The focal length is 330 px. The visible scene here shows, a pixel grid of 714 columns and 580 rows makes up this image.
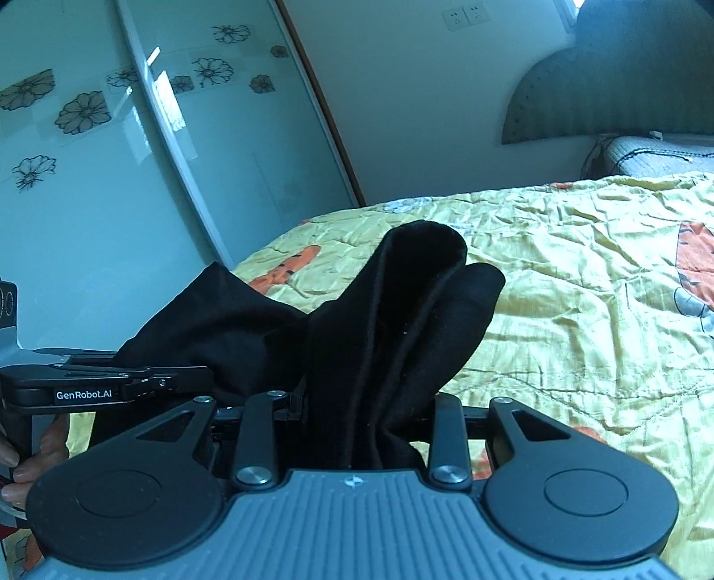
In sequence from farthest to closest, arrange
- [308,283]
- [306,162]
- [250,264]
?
[306,162]
[250,264]
[308,283]

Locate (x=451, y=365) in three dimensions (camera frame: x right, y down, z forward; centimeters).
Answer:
(2.9, 2.0, 9.5)

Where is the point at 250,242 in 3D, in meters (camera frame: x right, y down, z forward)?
(-0.416, -0.224, 1.253)

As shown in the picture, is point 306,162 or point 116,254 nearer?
point 116,254

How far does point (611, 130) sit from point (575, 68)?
0.27 metres

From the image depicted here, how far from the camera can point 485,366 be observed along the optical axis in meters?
0.22

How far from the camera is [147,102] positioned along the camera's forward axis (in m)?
0.80

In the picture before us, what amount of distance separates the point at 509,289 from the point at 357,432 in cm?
24.1

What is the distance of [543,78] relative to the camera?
0.90 meters

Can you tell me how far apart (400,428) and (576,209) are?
0.42 metres

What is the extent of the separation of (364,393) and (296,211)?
143.5cm

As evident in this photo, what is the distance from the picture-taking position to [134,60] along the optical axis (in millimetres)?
690

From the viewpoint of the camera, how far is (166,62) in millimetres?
800

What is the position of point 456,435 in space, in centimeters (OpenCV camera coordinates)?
(2.4, 3.2, 7.1)

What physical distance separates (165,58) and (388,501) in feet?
4.44

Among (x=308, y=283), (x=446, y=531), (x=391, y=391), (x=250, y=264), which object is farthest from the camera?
(x=250, y=264)

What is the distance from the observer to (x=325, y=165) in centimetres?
158.4

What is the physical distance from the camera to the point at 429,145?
55.01 inches

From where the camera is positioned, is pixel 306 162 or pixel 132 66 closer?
pixel 132 66

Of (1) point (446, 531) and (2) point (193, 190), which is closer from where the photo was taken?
(1) point (446, 531)

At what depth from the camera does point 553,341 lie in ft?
0.69

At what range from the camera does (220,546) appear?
0.04 meters

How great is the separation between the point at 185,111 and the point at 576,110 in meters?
1.48
